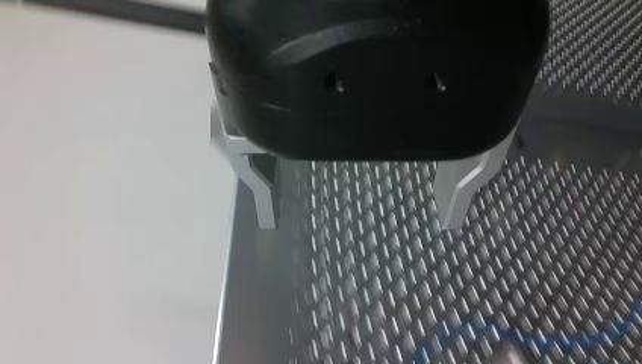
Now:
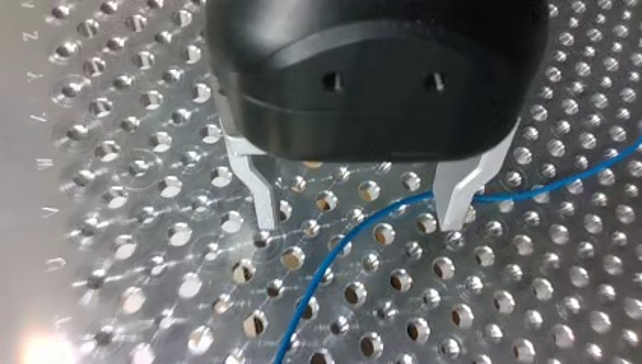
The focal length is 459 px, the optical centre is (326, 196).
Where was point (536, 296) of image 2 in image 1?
out of view
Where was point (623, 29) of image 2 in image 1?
[622, 260]
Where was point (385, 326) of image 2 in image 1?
out of view
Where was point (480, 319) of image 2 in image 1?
out of view
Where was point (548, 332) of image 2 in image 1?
out of view
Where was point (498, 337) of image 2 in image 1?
out of view
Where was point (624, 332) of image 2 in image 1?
out of view
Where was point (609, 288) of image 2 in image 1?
out of view
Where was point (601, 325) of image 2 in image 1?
out of view
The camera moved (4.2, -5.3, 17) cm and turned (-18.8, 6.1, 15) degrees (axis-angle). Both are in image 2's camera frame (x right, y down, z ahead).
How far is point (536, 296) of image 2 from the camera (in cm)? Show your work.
In image 1: out of view, so can't triangulate
Estimated depth: about 19.7 cm
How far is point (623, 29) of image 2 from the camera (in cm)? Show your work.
In image 1: (622, 260)
Lens distortion: small
Without the rotation = (622, 260) rotated by (18.8, -6.1, -15) degrees = (553, 39)
Parallax in x = 553 - 623 = -70 px
Pixels from centre = 553 - 326 = 227 px
Depth = (focal length * move right - pixels from centre * move ahead) / parallax = (459 * 4.2 - 227 * 17) / (-70) = (1927.8 - 3859) / (-70) = -1931.2 / (-70) = 27.6 cm
